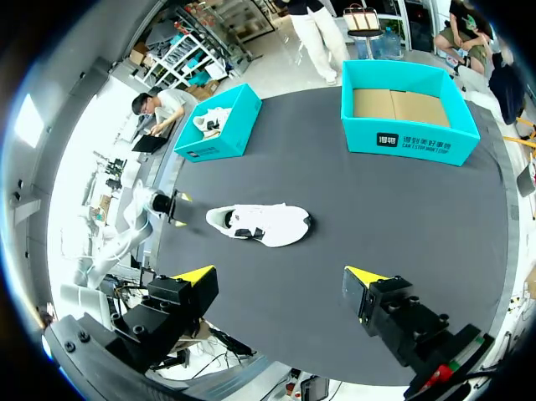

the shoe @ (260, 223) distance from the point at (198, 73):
4313 mm
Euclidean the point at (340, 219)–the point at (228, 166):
485 mm
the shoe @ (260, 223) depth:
476 mm
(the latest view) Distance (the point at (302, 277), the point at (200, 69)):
4694 mm
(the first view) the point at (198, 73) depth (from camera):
2838 mm
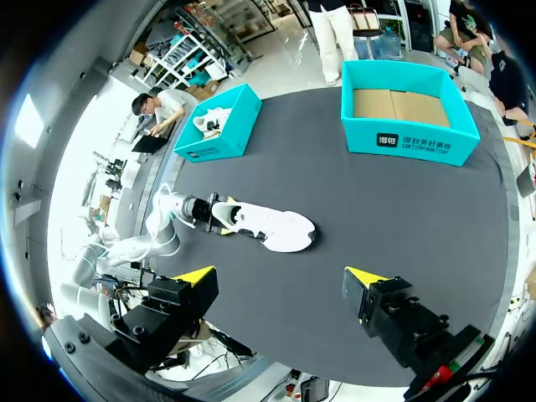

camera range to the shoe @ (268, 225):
469 mm
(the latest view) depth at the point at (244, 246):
537 mm
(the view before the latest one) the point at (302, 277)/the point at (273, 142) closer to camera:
The point at (302, 277)
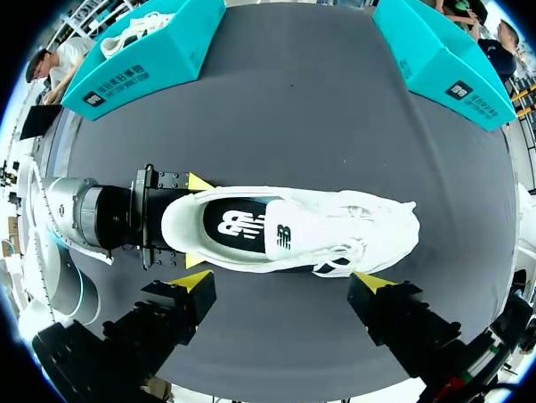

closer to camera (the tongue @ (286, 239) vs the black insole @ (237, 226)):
The tongue
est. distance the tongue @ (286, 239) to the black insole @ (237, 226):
71 mm
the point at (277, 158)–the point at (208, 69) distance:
231 mm
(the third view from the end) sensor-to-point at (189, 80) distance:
2801 mm
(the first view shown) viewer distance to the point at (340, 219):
430 mm
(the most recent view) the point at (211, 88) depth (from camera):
271 mm
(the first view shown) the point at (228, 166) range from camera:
680 mm
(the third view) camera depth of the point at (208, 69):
276 mm
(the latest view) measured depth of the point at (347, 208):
160 mm
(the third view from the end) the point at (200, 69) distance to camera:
2912 mm
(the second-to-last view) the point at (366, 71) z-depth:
409 mm
